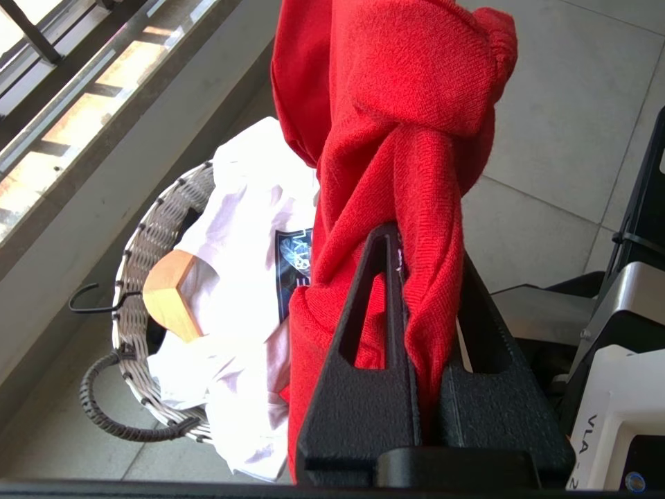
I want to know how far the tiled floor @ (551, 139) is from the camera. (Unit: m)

about 1.026 m

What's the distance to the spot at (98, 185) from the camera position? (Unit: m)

about 0.827 m

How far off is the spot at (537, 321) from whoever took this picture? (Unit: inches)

about 24.1 in

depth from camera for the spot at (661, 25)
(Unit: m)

about 1.145 m

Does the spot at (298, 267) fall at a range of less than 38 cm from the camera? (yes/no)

no

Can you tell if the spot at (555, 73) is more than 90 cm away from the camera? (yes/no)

yes

